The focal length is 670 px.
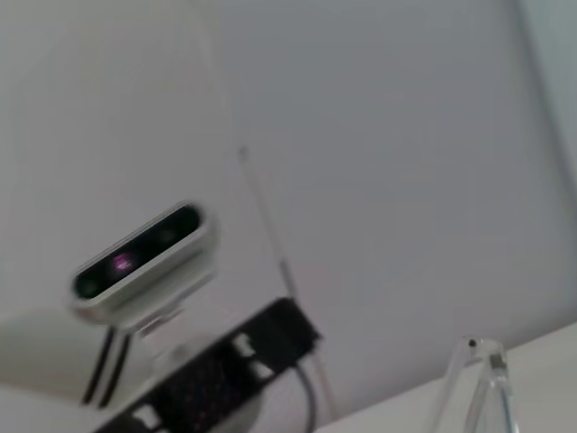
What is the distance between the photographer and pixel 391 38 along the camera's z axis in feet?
2.506

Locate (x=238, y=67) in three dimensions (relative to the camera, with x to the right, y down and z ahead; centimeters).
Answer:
(-5.5, -16.4, 74.5)

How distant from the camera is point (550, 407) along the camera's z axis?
66.3 centimetres

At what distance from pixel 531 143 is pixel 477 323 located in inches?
8.86

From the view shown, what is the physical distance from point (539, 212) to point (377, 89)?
24.9 centimetres

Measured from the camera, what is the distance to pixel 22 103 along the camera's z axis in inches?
28.34

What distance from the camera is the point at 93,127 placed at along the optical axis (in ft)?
2.402

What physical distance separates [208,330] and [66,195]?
0.216 m

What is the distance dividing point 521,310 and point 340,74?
36.2 centimetres

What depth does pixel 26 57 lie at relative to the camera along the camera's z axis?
0.715m

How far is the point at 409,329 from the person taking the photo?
2.649 ft

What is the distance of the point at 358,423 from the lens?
0.770 metres

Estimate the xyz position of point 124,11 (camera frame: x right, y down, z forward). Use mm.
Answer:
(-173, -216, 721)

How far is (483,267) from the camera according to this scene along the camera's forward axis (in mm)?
813

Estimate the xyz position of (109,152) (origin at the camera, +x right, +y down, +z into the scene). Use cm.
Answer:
(-19.3, -6.9, 73.7)

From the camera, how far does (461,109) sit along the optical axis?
0.786 m

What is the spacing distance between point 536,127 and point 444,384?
0.320 m

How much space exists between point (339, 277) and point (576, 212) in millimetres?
301
